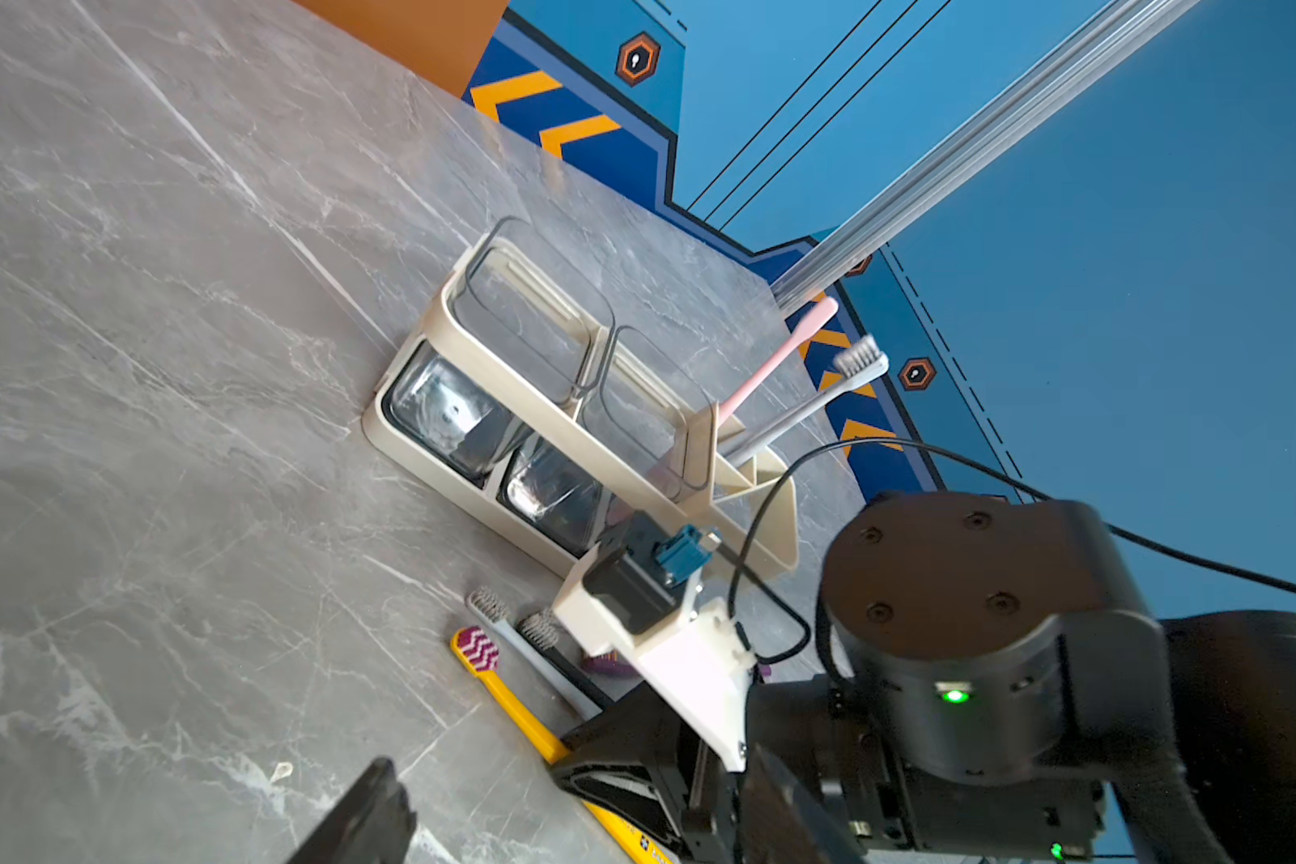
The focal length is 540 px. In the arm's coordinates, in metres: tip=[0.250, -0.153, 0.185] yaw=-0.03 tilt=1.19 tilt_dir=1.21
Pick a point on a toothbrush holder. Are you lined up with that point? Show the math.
Toothbrush holder: at (397, 437)
Where the gripper would land, going straight down: (293, 840)
Offset right in the picture ≈ -0.001 m
Offset up in the picture ≈ 0.169 m
Picture right, in the arm's axes = (cos(yaw), sin(yaw)) = (cos(-0.03), sin(-0.03)) = (1.000, -0.030)
Picture up, in the arm's axes = (-sin(yaw), cos(yaw)) = (0.030, 1.000)
Move = offset right · picture right + offset up · picture up = -0.001 · (1.000, -0.030) + 0.169 · (0.030, 1.000) = (0.004, 0.169) m
Target = tip + move = (0.250, -0.153) + (0.004, 0.169) = (0.254, 0.016) m
Distance to move = √(0.004² + 0.169²) = 0.169 m
Lined up (within 0.02 m)? 0.169 ≥ 0.02, so no
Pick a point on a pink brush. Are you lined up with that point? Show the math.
Pink brush: at (783, 352)
Where the gripper would land, going straight down: (293, 840)
Offset right in the picture ≈ 0.151 m
Offset up in the picture ≈ 0.209 m
Picture right, in the arm's axes = (cos(yaw), sin(yaw)) = (cos(-0.03), sin(-0.03)) = (1.000, -0.030)
Picture up, in the arm's axes = (-sin(yaw), cos(yaw)) = (0.030, 1.000)
Move = offset right · picture right + offset up · picture up = 0.151 · (1.000, -0.030) + 0.209 · (0.030, 1.000) = (0.157, 0.204) m
Target = tip + move = (0.250, -0.153) + (0.157, 0.204) = (0.407, 0.051) m
Distance to move = √(0.157² + 0.204²) = 0.257 m
Lined up (within 0.02 m)? 0.257 ≥ 0.02, so no
